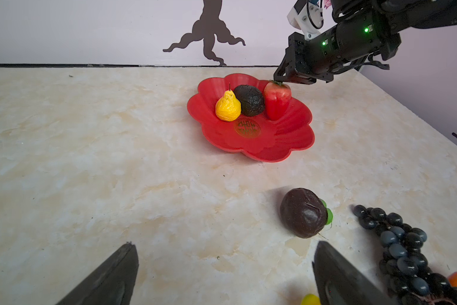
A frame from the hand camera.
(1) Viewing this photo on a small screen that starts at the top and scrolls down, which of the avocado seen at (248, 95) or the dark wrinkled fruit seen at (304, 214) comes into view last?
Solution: the dark wrinkled fruit
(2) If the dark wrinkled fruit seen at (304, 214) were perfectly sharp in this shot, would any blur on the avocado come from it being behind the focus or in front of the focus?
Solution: behind the focus
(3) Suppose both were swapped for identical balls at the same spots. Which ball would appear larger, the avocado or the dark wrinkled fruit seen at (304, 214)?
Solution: the dark wrinkled fruit
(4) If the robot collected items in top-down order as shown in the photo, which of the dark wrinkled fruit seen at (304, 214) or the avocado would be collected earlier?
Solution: the avocado
